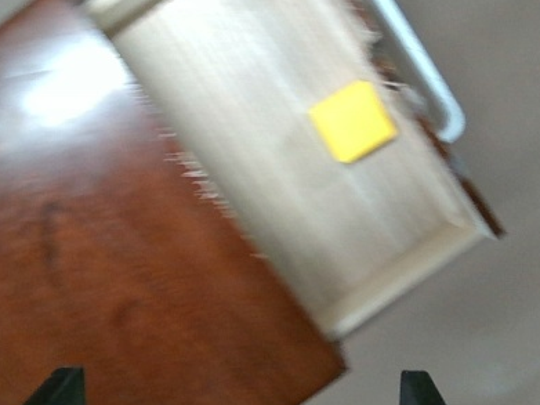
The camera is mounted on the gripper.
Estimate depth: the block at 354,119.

16.7 inches.

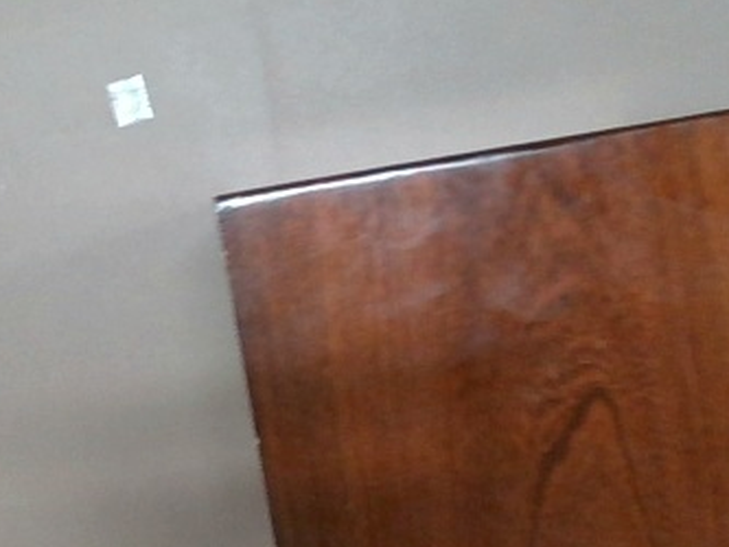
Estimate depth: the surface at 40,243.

22.2 inches.

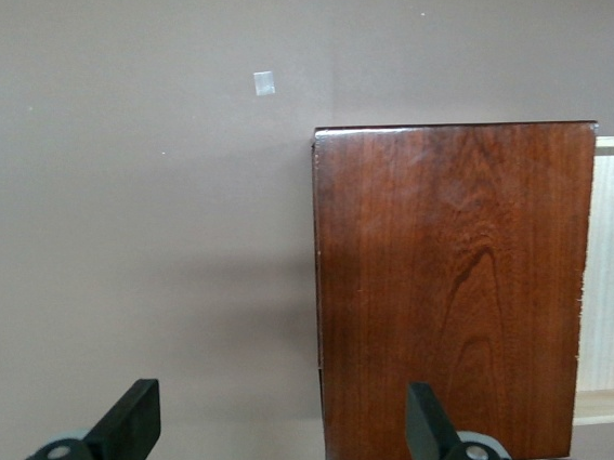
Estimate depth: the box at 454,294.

15.6 inches.

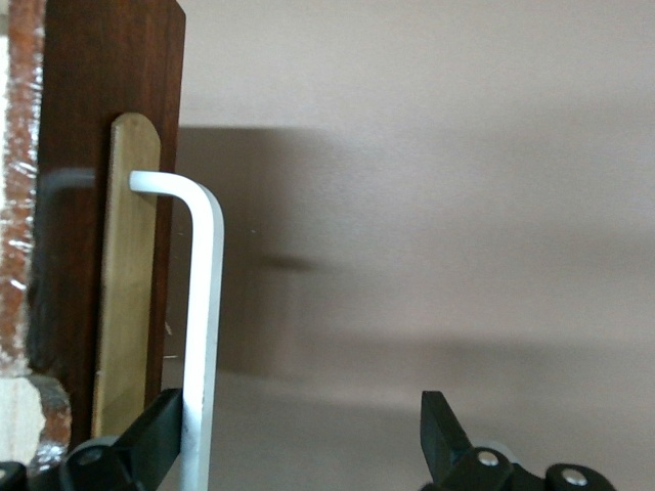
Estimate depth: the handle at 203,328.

5.4 inches.

